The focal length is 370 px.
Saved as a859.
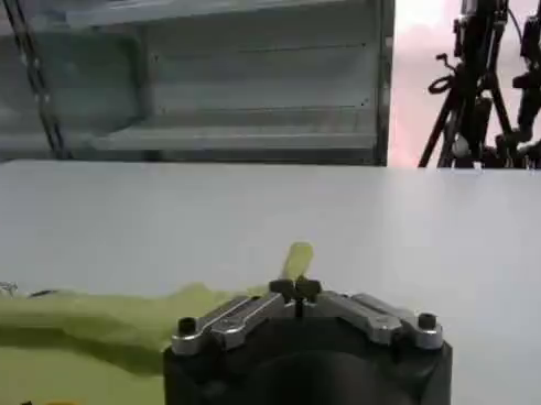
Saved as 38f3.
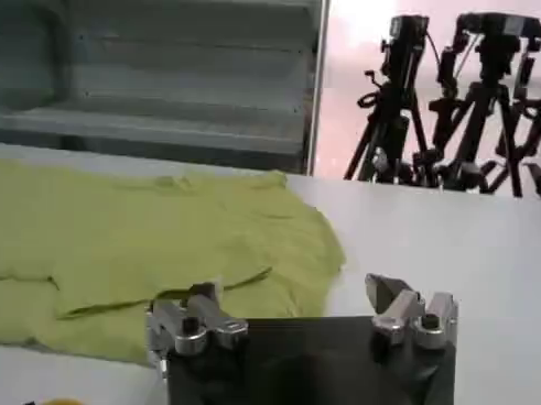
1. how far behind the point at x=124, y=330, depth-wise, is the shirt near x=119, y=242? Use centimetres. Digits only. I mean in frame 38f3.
10.8
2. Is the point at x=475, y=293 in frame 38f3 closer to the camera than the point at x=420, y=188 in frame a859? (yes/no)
yes
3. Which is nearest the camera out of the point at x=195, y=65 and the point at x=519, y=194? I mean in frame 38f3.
point at x=519, y=194
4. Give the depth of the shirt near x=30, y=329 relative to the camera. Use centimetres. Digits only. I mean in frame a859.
28.8
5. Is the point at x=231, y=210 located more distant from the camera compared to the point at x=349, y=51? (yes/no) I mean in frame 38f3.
no
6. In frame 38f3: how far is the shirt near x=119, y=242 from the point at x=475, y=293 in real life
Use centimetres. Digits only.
33.3
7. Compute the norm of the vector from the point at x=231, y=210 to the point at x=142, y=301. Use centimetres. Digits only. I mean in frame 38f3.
17.6
